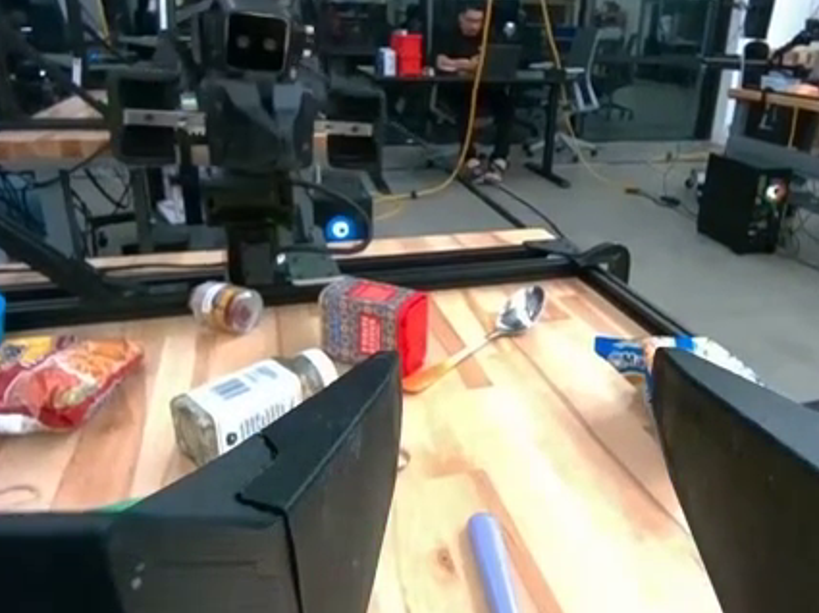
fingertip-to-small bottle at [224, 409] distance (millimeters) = 350
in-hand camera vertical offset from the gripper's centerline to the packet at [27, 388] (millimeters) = 159 down
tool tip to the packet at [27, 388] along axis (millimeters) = 265
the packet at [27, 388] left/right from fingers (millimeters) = 313 to the left
